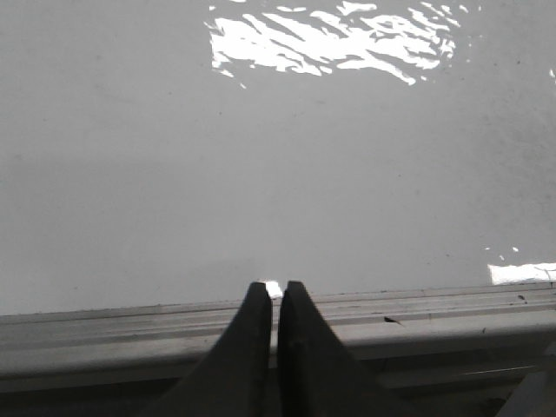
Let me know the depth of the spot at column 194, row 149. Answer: It's 166 mm away.
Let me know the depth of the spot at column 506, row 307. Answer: It's 177 mm away.
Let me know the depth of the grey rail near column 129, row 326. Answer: It's 148 mm away.
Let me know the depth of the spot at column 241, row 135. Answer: It's 169 mm away.
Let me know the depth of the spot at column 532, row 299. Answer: It's 181 mm away.
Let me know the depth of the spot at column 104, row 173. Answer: It's 159 mm away.
